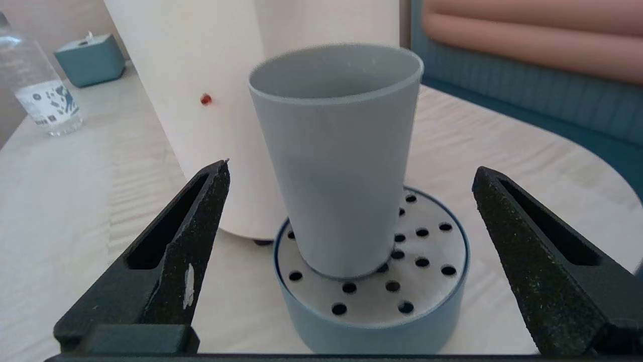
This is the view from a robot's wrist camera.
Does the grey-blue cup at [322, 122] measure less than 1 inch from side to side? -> Nope.
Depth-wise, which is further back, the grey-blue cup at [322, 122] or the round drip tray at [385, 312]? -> The round drip tray.
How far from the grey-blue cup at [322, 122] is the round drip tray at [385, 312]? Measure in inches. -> 4.2 inches.
